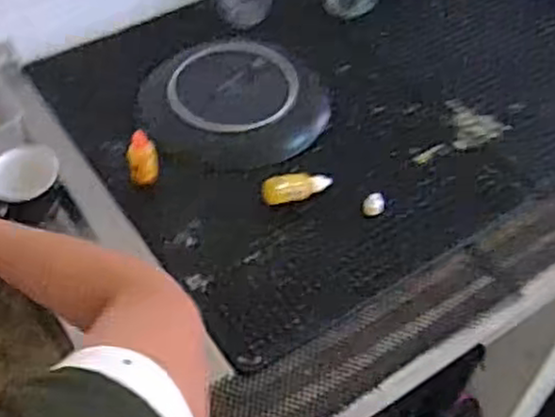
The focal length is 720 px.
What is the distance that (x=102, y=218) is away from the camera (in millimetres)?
863

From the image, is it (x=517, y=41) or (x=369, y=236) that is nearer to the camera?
(x=369, y=236)

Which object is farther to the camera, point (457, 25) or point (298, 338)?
point (457, 25)

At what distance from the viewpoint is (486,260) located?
32.75 inches

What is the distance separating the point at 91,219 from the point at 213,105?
0.235m

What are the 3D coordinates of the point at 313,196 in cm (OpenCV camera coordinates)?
(4.3, -1.4, 88.0)

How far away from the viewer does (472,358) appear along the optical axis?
0.855 meters

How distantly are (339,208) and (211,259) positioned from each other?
0.170m

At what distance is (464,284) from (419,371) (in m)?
0.107

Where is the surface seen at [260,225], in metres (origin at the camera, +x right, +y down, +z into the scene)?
(-0.020, 0.021, 0.867)

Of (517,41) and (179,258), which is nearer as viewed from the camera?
(179,258)

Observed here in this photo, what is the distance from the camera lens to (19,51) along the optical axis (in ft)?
3.286

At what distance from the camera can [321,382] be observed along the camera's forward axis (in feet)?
2.422

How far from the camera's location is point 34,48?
101.5 centimetres

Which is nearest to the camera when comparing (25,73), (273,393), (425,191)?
(273,393)

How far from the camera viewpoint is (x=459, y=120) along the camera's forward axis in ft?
3.175

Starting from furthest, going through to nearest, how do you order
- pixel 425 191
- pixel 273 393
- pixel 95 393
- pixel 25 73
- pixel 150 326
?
pixel 25 73 > pixel 425 191 > pixel 273 393 > pixel 150 326 > pixel 95 393

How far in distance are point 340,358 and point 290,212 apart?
20.1 cm

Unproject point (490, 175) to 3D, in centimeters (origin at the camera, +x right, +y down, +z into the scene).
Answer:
(26.5, -4.0, 90.9)

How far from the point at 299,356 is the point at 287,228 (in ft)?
0.547

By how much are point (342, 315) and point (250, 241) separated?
0.463ft

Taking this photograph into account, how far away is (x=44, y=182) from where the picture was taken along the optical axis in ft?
2.843

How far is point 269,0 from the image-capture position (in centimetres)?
109.6
